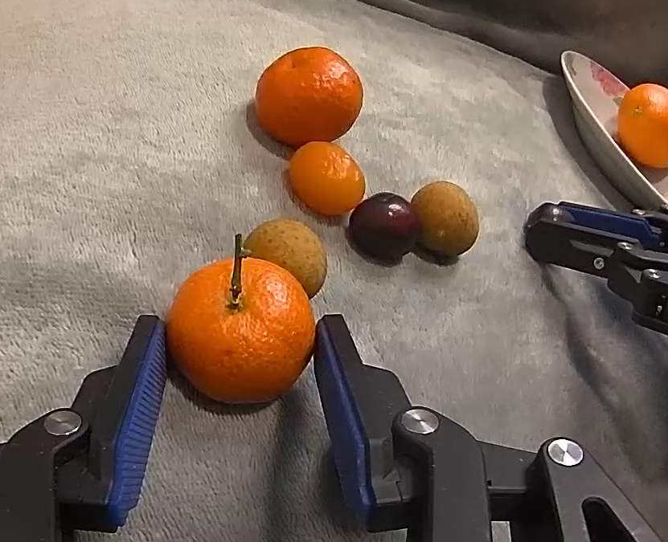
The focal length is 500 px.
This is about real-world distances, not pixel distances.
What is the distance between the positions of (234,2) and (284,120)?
4.07 inches

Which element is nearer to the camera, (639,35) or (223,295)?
(223,295)

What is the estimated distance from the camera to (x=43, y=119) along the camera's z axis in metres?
0.140

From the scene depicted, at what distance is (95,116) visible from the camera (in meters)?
0.151

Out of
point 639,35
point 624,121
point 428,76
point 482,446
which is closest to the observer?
point 482,446

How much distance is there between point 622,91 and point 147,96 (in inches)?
15.95

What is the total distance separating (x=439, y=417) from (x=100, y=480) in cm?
5.9

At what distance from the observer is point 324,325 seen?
0.393 ft

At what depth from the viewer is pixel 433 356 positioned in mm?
160

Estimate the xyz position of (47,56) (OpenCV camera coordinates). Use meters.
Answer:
(-0.109, -0.082, 0.155)

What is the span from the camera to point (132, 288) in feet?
0.412

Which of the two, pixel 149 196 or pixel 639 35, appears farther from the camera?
pixel 639 35

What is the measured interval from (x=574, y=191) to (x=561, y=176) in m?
0.012

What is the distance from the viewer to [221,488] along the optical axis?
109 millimetres

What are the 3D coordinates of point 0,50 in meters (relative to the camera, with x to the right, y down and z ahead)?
(-0.128, -0.084, 0.146)

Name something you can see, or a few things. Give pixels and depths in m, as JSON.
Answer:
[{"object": "stemmed mandarin", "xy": [239, 330], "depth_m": 0.108}]

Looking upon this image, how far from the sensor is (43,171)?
0.131 meters

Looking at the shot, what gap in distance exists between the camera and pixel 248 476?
0.114 metres
